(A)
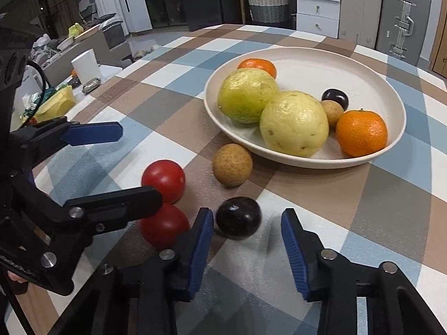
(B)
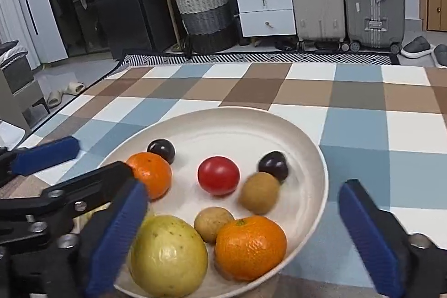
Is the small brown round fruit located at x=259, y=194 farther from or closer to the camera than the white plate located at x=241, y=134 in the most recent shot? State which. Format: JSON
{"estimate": "closer"}
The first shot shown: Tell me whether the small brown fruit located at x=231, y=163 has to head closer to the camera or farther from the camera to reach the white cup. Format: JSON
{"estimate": "farther"}
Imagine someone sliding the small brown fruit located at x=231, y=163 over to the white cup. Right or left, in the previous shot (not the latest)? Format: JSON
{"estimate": "left"}
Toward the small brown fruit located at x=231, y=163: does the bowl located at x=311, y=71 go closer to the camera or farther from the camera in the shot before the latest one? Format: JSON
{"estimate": "closer"}
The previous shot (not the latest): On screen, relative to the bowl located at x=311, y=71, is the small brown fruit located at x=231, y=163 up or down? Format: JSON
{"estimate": "down"}
